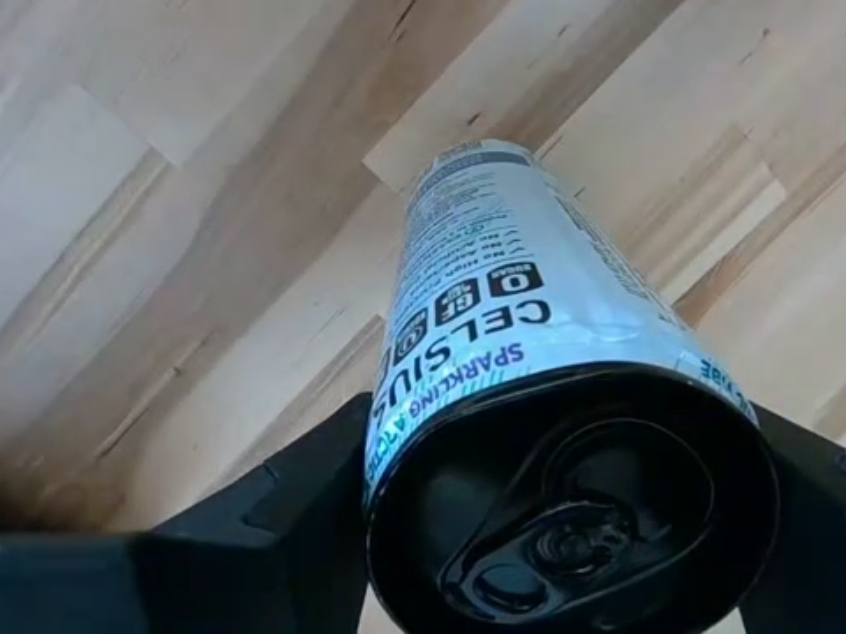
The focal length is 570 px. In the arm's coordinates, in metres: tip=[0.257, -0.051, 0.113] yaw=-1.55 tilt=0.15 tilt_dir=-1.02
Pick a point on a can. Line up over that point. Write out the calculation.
Can: at (573, 495)
Going straight down, the gripper lands at: (530, 421)
Error right in the image ≈ -0.002 m
Error up in the image ≈ 0.006 m, ignoring height (the point only appears below the landing spot because of the viewpoint)
Image right, in the arm's axes = (cos(yaw), sin(yaw)) = (cos(-1.55), sin(-1.55)) = (0.021, -1.000)
Image up, in the arm's axes = (-sin(yaw), cos(yaw)) = (1.000, 0.021)
Move = error right · image right + error up · image up = -0.002 · (0.021, -1.000) + 0.006 · (1.000, 0.021) = (0.006, 0.002) m
Target = tip + move = (0.257, -0.051) + (0.006, 0.002) = (0.263, -0.049) m
Length of the move = √(0.006² + 0.002²) = 0.006 m
Lined up to begin with (within 0.02 m)? 0.006 < 0.02, so yes
